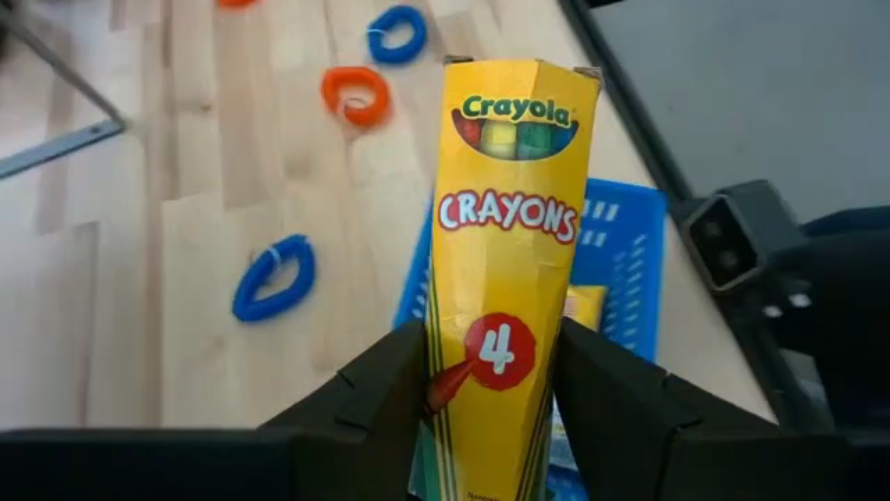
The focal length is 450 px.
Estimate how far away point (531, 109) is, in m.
0.086
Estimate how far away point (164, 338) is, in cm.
26.7
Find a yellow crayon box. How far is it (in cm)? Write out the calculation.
Position in the image: (518, 103)
Opposite edges: (430, 275), (566, 288)
Apparent size = √((566 - 430)² + (288 - 275)²) = 137 px
Physical size ≈ 2.7 cm
Depth = focal length × physical size / apparent size = 450 × 2.7 / 137 = 8.9 cm
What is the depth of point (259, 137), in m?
0.320
